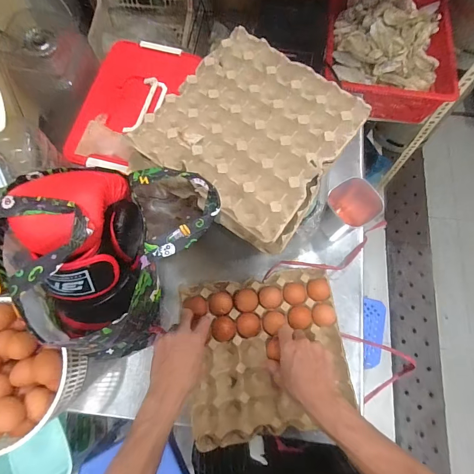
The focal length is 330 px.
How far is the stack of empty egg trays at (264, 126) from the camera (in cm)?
55.9
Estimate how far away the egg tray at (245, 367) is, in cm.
63.4
